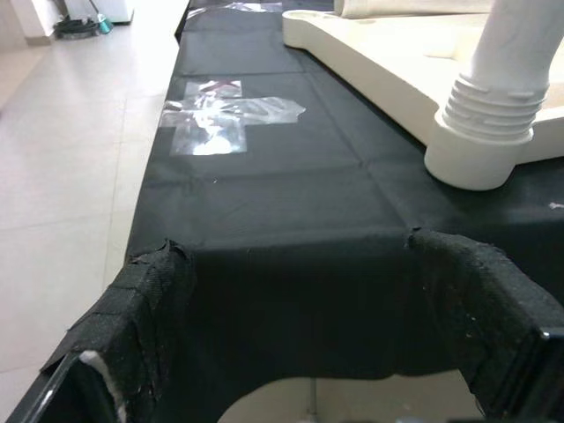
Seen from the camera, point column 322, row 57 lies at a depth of 419 millimeters.
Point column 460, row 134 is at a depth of 222 millimeters.
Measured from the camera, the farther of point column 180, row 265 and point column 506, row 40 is point column 506, row 40.
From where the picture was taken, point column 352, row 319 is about 218 millimeters away.
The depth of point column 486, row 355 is 70 millimeters.
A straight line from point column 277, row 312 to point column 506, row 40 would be 201 millimeters long.
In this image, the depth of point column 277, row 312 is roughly 208 millimeters.
